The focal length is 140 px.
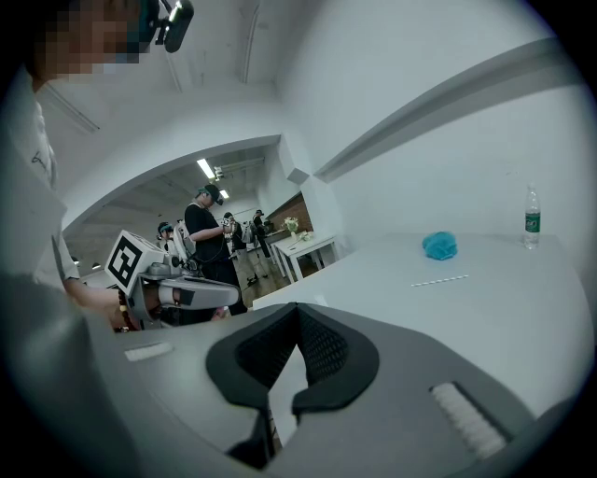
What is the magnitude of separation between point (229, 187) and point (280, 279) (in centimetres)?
431.2

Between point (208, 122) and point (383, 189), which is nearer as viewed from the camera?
point (383, 189)

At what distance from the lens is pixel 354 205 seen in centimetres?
137.4

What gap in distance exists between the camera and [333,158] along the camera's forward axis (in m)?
1.190

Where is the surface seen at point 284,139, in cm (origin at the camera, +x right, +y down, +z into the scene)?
(-17.2, -116.7, 151.7)

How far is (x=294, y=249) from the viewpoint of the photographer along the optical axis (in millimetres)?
1413

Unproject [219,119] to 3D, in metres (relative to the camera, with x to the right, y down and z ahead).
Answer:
(-0.967, -1.418, 1.289)

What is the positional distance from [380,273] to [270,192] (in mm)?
4161

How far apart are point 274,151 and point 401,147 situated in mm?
2609

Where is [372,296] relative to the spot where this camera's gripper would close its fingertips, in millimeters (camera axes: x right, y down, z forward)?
(247, 146, 304)

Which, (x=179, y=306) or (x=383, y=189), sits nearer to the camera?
(x=179, y=306)

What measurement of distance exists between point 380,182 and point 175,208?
6879mm

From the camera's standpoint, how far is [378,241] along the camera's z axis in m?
0.860

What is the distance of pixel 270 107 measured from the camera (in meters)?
1.494

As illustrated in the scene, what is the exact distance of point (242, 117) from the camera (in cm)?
137.8

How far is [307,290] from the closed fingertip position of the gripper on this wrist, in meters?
0.518

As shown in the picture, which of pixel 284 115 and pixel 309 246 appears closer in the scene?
pixel 309 246

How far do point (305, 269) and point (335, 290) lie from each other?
2187 mm

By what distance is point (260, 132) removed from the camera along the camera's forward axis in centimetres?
146.2

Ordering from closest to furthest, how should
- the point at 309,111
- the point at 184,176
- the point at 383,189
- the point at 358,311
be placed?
the point at 358,311 < the point at 383,189 < the point at 309,111 < the point at 184,176

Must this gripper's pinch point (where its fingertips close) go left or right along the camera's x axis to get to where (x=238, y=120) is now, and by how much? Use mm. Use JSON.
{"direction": "left", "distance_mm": 738}

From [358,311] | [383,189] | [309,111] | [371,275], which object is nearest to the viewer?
[358,311]

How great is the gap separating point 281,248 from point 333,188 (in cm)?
94.3

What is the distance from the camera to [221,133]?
131.1 cm

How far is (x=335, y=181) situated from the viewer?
1517mm

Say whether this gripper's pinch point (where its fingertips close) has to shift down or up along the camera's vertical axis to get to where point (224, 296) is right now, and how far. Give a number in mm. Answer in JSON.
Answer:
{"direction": "down", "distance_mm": 21}

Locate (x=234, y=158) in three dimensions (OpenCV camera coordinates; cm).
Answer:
(-191.7, -229.8, 367.3)
